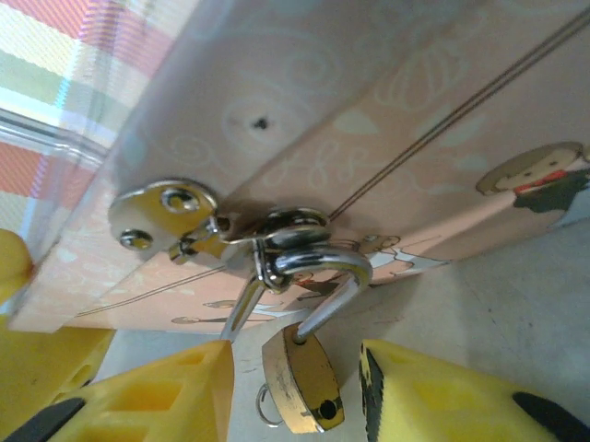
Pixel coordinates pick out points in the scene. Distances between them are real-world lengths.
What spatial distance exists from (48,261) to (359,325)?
88 mm

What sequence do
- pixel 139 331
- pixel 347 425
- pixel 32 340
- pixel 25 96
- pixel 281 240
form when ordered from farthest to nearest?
pixel 25 96
pixel 139 331
pixel 32 340
pixel 347 425
pixel 281 240

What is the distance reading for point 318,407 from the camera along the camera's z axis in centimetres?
10.5

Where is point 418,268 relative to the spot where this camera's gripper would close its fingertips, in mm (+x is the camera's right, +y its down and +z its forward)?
(34, -22, 7)

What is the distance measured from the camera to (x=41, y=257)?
0.085 metres

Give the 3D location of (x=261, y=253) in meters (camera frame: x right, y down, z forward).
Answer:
(-0.006, 0.006, 0.072)

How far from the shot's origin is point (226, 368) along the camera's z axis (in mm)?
87

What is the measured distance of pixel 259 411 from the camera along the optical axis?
0.139m

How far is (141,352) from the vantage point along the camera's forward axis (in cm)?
25.1

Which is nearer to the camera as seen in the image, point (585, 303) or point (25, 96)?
point (585, 303)

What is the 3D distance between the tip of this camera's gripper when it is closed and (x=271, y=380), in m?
0.024

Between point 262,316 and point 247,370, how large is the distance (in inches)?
1.13

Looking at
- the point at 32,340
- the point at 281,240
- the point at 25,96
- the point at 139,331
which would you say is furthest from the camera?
the point at 25,96

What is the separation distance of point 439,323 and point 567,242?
0.035 m

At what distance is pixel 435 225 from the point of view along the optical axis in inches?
2.97

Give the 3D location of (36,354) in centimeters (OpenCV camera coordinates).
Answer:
(-10.1, 5.2, 14.2)

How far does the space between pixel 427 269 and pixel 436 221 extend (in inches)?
1.20

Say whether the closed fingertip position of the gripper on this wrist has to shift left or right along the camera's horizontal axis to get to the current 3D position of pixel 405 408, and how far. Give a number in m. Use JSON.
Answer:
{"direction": "right", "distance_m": 0.018}

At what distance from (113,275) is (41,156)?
705mm

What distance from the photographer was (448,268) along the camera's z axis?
0.318 feet

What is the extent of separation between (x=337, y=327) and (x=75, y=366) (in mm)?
107

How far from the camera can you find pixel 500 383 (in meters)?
0.067

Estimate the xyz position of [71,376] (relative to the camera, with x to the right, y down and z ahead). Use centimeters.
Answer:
(-8.8, 6.2, 14.4)

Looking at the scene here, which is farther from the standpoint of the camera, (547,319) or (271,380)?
(271,380)

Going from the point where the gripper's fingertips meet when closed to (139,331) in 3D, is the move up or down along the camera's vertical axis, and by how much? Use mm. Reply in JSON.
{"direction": "down", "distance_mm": 45}

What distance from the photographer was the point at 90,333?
0.149m

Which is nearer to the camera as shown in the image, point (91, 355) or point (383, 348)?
point (383, 348)
